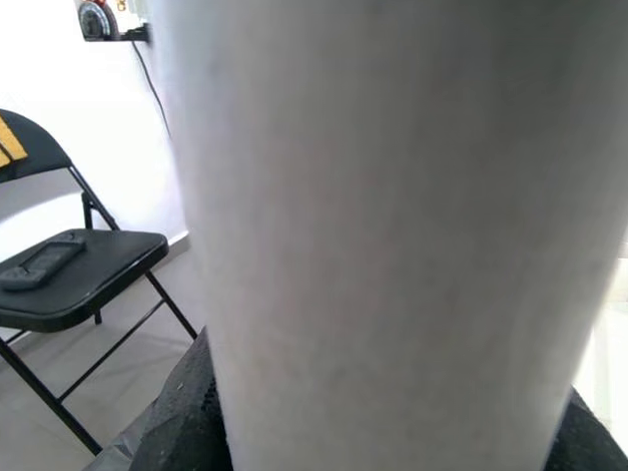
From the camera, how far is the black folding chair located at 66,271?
Approx. 85.3 cm.
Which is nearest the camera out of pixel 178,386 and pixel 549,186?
Pixel 549,186.
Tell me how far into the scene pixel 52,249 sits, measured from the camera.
Approx. 90.1 cm.
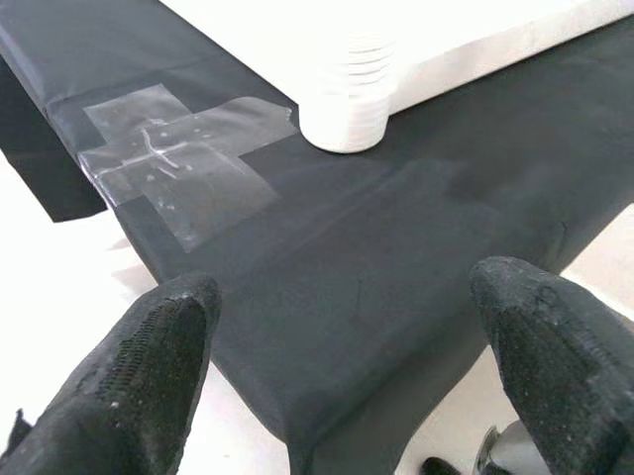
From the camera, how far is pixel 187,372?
Approx. 8.0 cm.
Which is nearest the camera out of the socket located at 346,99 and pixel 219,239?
Pixel 219,239.
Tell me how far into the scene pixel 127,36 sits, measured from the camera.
Approx. 35.9 cm.
